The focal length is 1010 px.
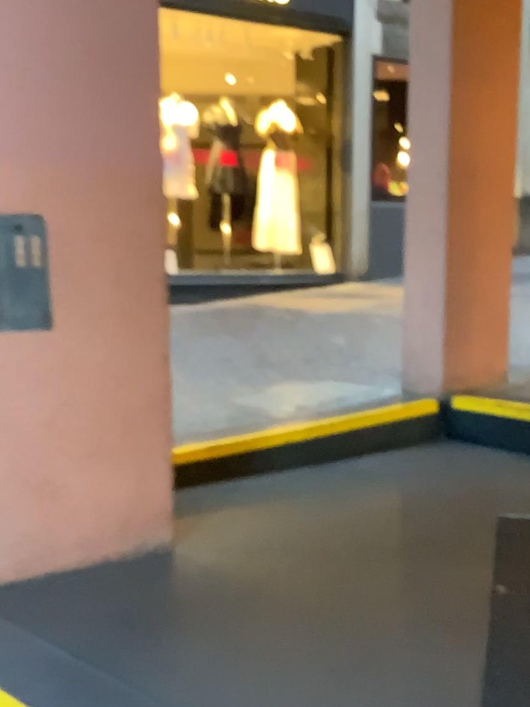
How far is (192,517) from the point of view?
3.44 m

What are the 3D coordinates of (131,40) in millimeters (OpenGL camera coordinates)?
(-368, 865, -2889)

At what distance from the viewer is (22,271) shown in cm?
277

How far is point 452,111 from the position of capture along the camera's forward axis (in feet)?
15.9

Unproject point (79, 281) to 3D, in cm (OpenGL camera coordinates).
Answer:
(-51, 20, -287)

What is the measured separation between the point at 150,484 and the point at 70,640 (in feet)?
2.38

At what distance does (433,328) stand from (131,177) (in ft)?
7.83

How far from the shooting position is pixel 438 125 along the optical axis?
16.2 feet

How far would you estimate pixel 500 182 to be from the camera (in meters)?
4.91

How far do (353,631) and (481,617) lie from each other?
1.11 ft

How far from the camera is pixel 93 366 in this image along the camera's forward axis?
2920 mm

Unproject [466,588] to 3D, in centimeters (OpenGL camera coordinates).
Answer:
(55, -64, -270)

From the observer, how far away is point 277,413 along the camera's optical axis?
4828mm

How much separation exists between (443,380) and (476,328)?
0.30m

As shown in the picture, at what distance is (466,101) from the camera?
191 inches

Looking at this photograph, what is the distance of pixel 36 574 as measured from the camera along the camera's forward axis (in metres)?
2.85

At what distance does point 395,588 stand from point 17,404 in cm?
114
